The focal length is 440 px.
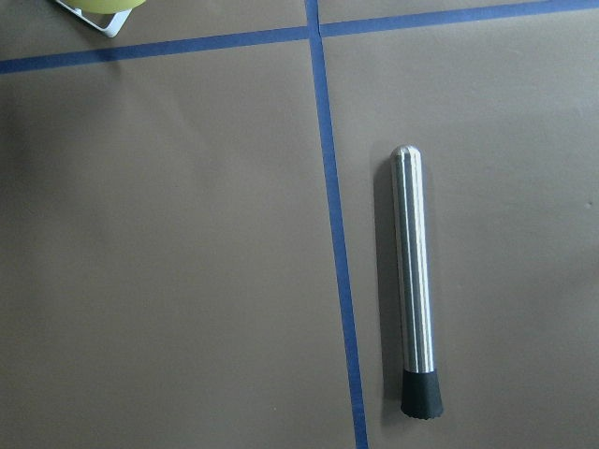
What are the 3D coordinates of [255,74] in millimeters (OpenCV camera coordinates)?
(-35, -118, 336)

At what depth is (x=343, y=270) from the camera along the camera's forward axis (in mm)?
348

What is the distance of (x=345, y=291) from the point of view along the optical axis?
13.77 inches

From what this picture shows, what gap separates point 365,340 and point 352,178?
0.433ft

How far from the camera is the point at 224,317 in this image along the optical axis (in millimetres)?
347

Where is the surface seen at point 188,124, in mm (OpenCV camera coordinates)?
(-86, -79, 337)

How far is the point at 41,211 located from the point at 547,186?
0.400 meters

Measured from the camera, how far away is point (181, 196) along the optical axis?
13.38 inches

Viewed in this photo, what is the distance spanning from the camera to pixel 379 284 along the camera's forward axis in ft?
1.150

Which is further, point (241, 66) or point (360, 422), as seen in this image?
point (360, 422)

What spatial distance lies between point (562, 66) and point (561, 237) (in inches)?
5.35

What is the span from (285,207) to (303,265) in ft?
0.159

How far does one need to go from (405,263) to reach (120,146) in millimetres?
239

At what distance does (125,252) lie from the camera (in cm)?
34.1

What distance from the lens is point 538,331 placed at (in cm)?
35.8

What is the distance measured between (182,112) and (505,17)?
0.264 meters

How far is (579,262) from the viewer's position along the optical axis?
355 millimetres

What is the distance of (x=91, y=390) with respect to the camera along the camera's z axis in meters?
0.347

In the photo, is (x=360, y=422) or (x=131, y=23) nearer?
(x=131, y=23)

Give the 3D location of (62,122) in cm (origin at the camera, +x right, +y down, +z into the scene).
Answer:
(-18.2, -8.0, 33.3)
